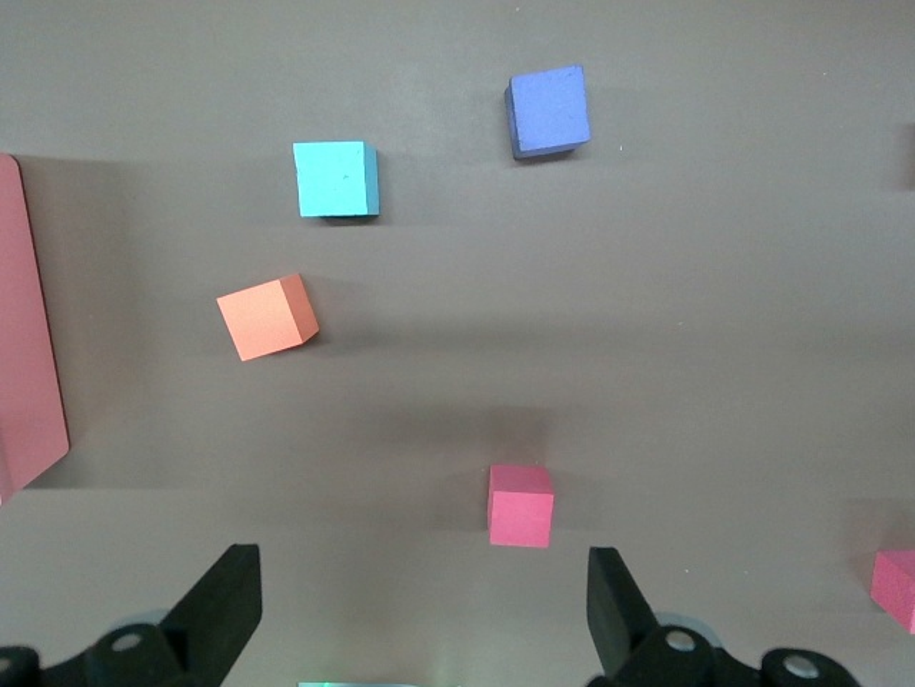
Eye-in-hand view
(1) To center the blue block at pixel (x=545, y=100) on the gripper's axis, what sideways and vertical motion is required (centimeters)?
Solution: right 7.7 cm, then up 23.7 cm
(2) Along the line the hand is pointing, how far ahead of the fingertips does the blue block at pixel (x=545, y=100) lie (centimeters)?
Solution: roughly 30.1 cm
